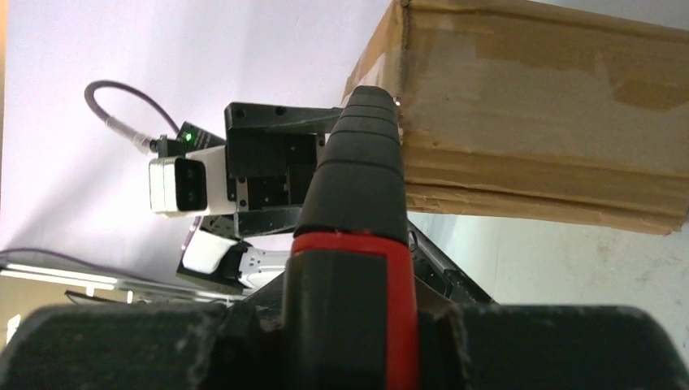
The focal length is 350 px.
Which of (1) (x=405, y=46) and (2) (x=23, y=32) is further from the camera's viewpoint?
(2) (x=23, y=32)

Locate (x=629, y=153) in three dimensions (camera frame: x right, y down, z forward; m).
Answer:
(0.170, -0.026, 0.208)

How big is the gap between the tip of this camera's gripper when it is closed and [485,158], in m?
0.104

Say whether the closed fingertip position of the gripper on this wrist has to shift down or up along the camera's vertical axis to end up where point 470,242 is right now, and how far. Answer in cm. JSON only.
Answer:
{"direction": "down", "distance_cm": 4.9}

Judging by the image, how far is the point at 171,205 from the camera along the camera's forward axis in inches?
10.20

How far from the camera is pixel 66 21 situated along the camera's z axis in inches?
29.53

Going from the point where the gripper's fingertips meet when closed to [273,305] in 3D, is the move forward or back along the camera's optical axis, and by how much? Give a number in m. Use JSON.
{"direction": "back", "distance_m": 0.075}

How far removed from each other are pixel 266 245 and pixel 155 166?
414 mm

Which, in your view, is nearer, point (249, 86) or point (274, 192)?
point (274, 192)

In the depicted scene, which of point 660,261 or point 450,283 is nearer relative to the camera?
point 660,261

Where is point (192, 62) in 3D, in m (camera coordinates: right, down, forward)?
(-0.353, -0.305, 0.793)

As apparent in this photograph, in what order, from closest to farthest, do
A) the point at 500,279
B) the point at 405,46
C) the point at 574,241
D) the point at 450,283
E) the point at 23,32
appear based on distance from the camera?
the point at 405,46 < the point at 574,241 < the point at 500,279 < the point at 450,283 < the point at 23,32

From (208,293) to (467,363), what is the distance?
0.937 meters

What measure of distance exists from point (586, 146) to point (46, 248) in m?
1.073

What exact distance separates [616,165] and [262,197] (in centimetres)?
25.8

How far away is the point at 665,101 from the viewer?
0.211m

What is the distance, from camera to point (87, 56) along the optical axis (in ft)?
2.515

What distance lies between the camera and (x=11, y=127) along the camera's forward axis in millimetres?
774

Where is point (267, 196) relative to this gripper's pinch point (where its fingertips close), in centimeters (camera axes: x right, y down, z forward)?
(-7.0, -1.7, 16.2)

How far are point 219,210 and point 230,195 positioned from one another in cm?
1.5

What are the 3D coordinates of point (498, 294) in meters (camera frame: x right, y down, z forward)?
(0.179, 0.117, 0.412)

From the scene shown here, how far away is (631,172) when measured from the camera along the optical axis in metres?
0.209

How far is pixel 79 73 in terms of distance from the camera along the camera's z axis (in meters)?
0.771

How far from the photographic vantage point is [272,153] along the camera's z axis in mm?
304

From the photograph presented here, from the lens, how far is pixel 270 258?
610 millimetres

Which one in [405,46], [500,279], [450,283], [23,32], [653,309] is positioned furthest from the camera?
[23,32]

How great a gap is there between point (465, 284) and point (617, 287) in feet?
0.767
